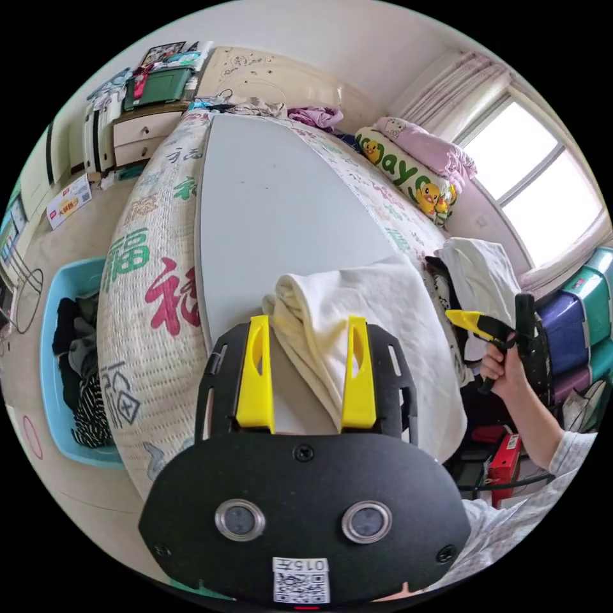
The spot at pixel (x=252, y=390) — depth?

About 2.8 in from the camera.

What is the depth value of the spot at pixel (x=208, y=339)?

Estimated at 7.4 in.

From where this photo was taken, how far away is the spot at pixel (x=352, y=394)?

It's 2.7 in away.

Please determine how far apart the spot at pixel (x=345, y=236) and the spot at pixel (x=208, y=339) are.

Close to 13.2 in.

